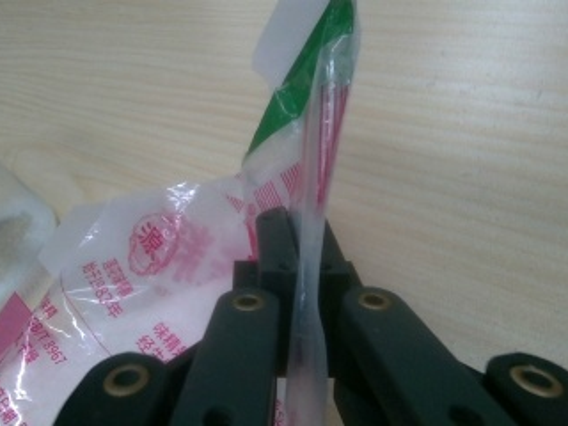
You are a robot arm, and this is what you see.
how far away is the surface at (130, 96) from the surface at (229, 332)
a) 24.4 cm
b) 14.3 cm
a
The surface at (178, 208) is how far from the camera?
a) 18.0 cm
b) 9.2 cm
a
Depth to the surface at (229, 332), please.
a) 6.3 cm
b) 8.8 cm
a
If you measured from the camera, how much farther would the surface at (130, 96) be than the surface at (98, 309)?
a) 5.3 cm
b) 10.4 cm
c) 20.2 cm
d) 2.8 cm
b
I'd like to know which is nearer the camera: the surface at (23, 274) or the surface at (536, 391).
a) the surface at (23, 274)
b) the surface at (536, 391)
b
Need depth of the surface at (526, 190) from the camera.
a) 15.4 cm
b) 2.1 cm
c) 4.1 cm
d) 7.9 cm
a
